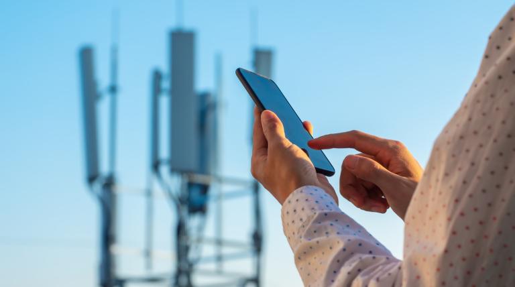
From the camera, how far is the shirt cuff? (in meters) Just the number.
1.66

